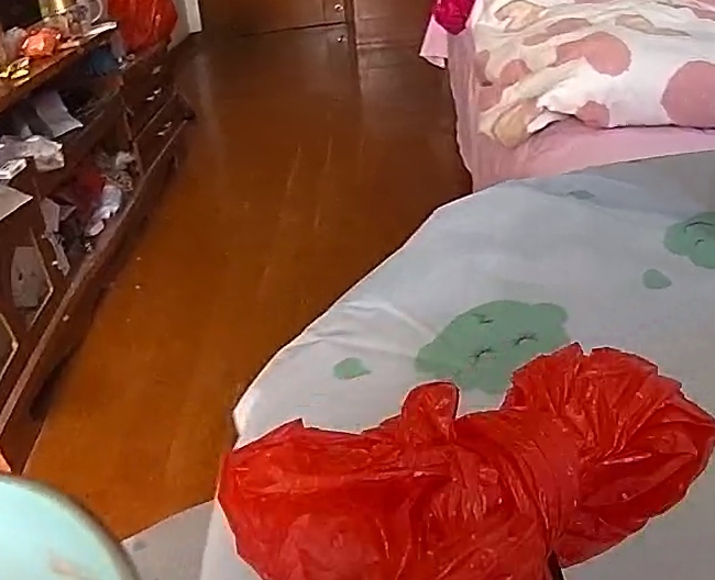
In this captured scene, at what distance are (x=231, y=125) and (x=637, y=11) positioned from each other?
5.603ft

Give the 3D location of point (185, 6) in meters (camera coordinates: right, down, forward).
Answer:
(-1.038, -1.689, 3.677)

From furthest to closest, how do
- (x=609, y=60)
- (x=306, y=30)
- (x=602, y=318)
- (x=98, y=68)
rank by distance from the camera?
1. (x=306, y=30)
2. (x=98, y=68)
3. (x=609, y=60)
4. (x=602, y=318)

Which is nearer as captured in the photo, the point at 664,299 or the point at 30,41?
the point at 664,299

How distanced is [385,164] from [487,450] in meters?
1.92

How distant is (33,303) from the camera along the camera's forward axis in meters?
1.21

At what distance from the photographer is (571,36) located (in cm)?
89.2

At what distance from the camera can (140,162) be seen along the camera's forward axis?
5.932ft

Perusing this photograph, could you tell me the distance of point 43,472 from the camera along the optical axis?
3.520ft

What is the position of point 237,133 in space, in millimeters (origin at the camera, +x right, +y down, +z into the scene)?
(-429, -557, 2336)

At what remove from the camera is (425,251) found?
0.32 metres

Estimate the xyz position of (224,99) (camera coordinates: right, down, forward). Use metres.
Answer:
(-0.555, -0.795, 2.705)

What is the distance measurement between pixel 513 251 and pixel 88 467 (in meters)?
0.98

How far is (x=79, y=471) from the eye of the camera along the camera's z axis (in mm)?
1071

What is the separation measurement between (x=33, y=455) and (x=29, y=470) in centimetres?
3.7

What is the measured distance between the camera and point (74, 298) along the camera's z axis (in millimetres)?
1356

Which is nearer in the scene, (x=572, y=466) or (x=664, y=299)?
(x=572, y=466)

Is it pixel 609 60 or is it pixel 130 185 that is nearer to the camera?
pixel 609 60

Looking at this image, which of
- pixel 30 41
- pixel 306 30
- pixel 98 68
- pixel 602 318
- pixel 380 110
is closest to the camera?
pixel 602 318

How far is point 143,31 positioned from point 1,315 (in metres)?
1.07

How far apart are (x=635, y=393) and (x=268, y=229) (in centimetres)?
160.8

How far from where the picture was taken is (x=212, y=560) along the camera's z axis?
0.20 metres

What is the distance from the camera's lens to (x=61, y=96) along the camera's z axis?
1.58m
